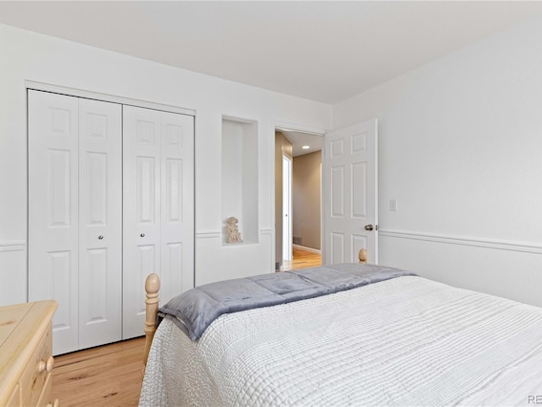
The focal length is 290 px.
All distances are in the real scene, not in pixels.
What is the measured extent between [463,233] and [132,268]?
287 centimetres

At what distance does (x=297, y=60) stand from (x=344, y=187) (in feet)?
4.84

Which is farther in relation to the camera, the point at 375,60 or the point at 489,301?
the point at 375,60

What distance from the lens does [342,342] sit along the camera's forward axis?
0.99 meters

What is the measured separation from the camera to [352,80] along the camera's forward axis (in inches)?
119

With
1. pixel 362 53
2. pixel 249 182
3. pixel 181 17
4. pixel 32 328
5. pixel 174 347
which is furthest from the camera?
pixel 249 182

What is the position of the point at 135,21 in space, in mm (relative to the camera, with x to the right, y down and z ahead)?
(-959, -1296, 2134)

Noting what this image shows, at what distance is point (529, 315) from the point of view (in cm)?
121

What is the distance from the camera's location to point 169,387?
52.5 inches

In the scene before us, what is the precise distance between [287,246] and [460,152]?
4027 millimetres

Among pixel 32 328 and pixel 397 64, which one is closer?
pixel 32 328

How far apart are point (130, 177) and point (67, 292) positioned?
1.04 metres

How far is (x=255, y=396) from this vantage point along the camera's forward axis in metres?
0.77

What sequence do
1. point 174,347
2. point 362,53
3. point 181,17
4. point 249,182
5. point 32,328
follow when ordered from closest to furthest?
point 32,328
point 174,347
point 181,17
point 362,53
point 249,182

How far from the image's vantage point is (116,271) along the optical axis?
8.50ft

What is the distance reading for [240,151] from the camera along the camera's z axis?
354cm

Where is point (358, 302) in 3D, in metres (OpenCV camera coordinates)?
(0.41, 0.47, 1.37)

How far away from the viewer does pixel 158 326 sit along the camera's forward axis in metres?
1.44

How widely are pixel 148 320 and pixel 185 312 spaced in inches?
13.6

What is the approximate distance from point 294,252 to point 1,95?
5714mm

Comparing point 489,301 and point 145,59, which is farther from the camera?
point 145,59

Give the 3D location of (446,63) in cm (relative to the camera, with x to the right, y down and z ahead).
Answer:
(154, -123, 251)

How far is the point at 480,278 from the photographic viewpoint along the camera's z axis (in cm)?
226
